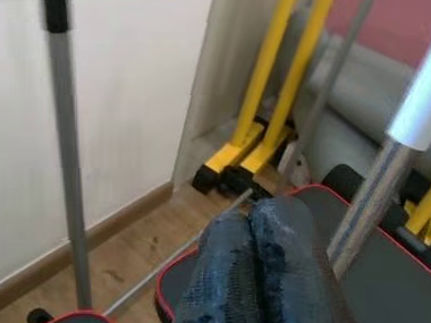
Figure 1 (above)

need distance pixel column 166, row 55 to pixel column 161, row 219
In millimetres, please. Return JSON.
{"value_mm": 417}

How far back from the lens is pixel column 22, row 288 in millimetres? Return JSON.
{"value_mm": 896}

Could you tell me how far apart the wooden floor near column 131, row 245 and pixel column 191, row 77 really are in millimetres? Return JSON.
{"value_mm": 390}

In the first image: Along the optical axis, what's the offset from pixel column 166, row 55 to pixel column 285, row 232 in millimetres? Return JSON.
{"value_mm": -749}

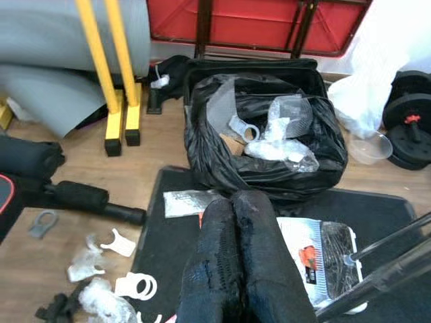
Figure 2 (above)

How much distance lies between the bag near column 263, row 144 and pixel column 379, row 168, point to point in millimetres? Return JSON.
{"value_mm": 524}

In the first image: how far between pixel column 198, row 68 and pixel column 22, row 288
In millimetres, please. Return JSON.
{"value_mm": 550}

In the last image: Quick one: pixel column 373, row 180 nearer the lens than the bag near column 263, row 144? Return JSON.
{"value": false}

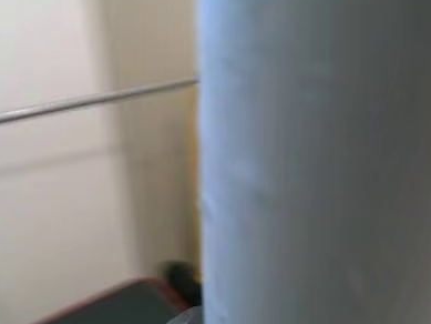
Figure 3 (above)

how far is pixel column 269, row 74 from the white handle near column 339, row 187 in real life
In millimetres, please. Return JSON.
{"value_mm": 14}

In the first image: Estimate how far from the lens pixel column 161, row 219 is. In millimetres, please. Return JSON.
{"value_mm": 1086}

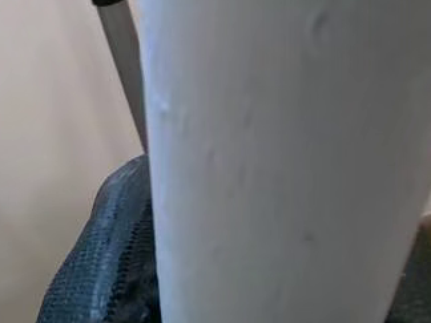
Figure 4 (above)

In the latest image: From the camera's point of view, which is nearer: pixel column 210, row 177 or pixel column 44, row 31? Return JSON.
{"value": "pixel column 210, row 177"}

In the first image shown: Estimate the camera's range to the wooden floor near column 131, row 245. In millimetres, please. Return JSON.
{"value_mm": 1019}

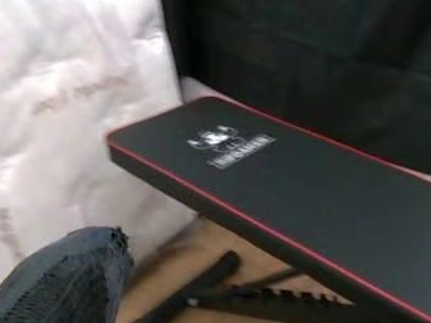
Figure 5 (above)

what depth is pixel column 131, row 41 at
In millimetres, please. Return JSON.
{"value_mm": 999}

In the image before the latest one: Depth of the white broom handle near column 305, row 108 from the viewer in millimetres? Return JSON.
{"value_mm": 51}

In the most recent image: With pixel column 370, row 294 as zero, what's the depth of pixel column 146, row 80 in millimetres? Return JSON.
{"value_mm": 502}

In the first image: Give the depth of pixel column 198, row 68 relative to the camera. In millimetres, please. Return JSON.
{"value_mm": 927}

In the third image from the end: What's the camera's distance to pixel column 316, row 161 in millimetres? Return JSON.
{"value_mm": 47}

